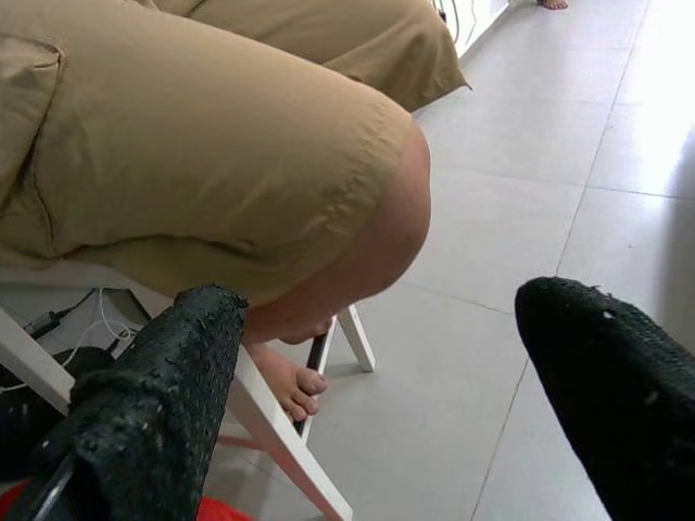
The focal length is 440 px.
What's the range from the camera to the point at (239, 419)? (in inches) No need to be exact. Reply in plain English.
From the lens, the point at (239, 419) is about 20in away.
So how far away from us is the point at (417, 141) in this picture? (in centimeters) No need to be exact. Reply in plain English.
Seen from the camera, the point at (417, 141) lies at a depth of 28cm.
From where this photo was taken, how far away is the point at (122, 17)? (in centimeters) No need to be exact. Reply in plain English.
The z-distance from the camera to the point at (122, 17) is 27cm.
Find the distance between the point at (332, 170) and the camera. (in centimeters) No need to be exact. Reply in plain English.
Looking through the camera, the point at (332, 170) is about 25cm away.
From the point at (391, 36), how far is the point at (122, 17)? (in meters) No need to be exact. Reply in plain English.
The vector from the point at (391, 36) to the point at (122, 17) has a length of 0.26m.
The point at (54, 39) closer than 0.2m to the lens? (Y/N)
N.
